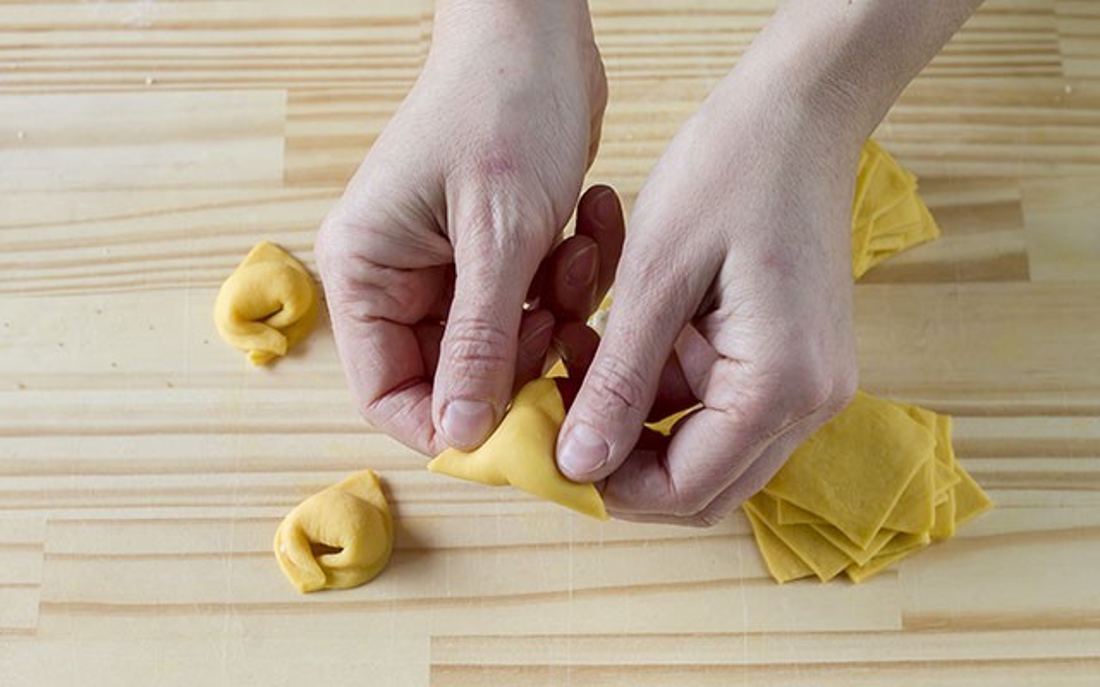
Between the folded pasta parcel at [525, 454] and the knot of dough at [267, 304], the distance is 0.138 m.
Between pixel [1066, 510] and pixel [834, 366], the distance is 0.140 m.
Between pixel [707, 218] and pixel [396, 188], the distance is 0.089 m.
